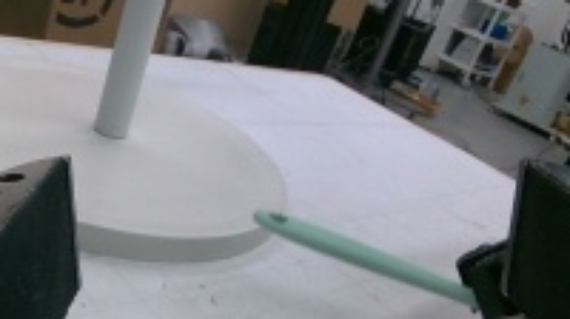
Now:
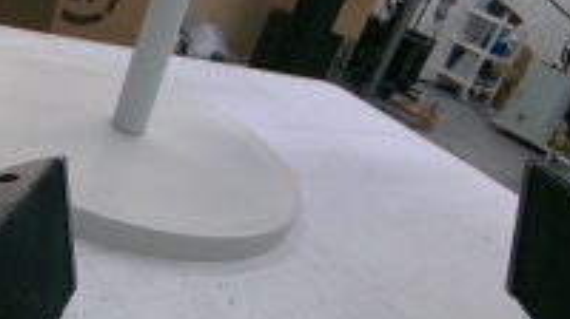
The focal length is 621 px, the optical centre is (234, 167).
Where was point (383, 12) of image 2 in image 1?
[380, 1]
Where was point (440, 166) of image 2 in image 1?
[433, 155]
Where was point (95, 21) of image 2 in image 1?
[90, 23]
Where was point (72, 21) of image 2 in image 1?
[67, 24]
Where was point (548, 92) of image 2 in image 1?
[550, 74]
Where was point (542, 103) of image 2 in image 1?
[544, 86]
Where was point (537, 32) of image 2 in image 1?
[536, 14]
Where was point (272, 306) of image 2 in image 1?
[255, 304]
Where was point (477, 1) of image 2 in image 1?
out of view
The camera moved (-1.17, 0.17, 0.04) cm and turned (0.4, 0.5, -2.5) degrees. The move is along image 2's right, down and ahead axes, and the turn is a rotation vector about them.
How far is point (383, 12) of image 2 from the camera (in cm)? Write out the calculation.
Same point in image 1: (380, 1)
Lens distortion: small
Corrected for the turn = (380, 1) rotated by (-0.4, -0.5, 2.5) degrees = (381, 12)
Shift in x = 381 - 383 = -2 px, too small to triangulate
Depth ≈ 355.7 cm
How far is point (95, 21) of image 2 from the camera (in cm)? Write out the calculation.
Same point in image 1: (90, 23)
Lens distortion: small
Corrected for the turn = (90, 23) rotated by (-0.4, -0.5, 2.5) degrees = (91, 21)
Shift in x = 91 - 95 = -4 px, too small to triangulate
Depth ≈ 184.7 cm
